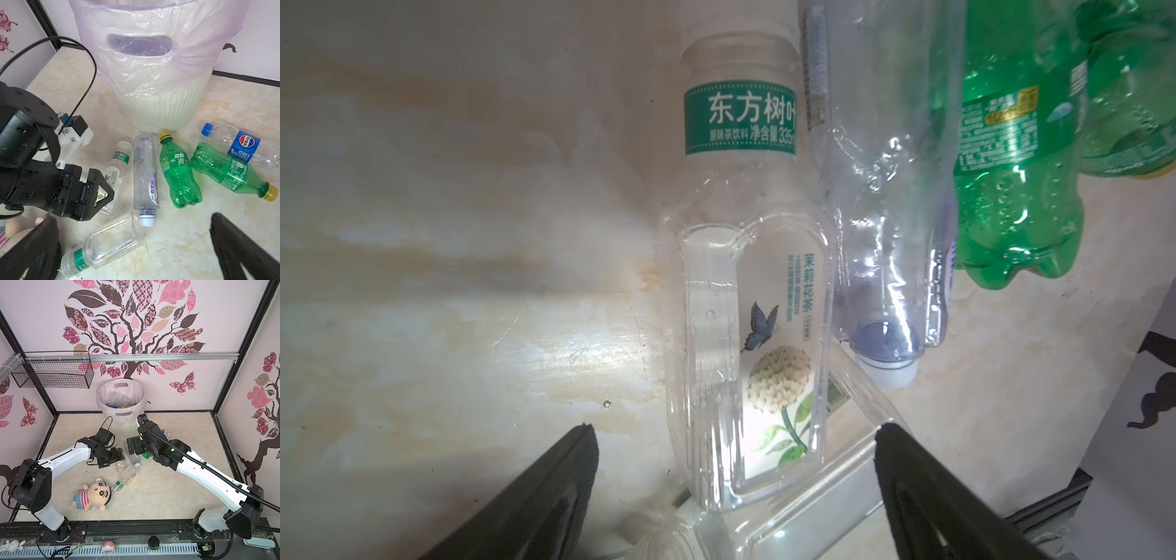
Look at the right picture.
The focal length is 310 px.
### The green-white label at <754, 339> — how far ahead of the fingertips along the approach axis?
0.019 m

